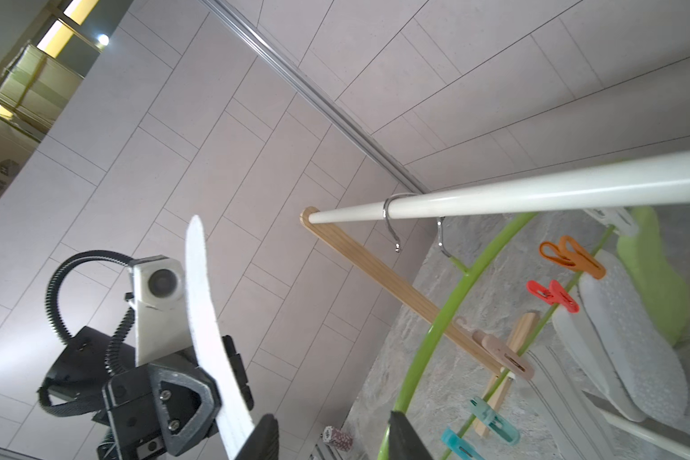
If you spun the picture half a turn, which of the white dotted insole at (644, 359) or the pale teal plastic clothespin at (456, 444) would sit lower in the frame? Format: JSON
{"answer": "the white dotted insole"}

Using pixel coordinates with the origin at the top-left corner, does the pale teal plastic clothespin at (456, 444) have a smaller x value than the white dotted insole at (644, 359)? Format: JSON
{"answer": "yes"}

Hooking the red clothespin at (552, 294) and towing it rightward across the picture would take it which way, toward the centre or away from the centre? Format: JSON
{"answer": "away from the centre"}

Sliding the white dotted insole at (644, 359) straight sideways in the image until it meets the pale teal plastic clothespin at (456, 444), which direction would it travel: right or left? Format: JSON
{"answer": "left"}

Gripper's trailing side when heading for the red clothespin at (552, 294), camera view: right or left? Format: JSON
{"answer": "left"}

